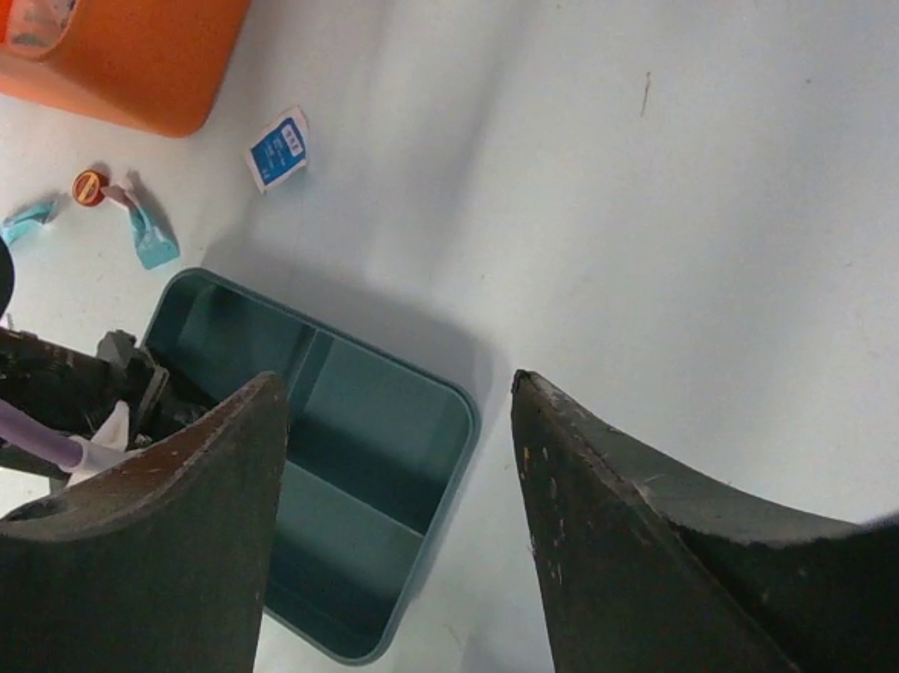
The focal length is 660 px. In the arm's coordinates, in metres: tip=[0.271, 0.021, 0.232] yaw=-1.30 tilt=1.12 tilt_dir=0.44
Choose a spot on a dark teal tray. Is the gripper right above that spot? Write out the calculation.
Dark teal tray: at (384, 419)
Spot straight below the gripper: (529, 419)
Error right in the image ~ -0.083 m
Error up in the image ~ 0.001 m
Image right, in the arm's axes = (cos(yaw), sin(yaw)) = (cos(-1.30), sin(-1.30)) = (0.267, -0.964)
Image up, in the arm's axes = (-sin(yaw), cos(yaw)) = (0.964, 0.267)
Move = error right * image right + error up * image up = -0.083 * (0.267, -0.964) + 0.001 * (0.964, 0.267) = (-0.021, 0.080) m
Goal = tip + move = (0.271, 0.021) + (-0.021, 0.080) = (0.250, 0.101) m
Length of the move = sqrt((-0.021)**2 + 0.080**2) = 0.083 m
Lined up (within 0.02 m)? 0.083 >= 0.02, so no
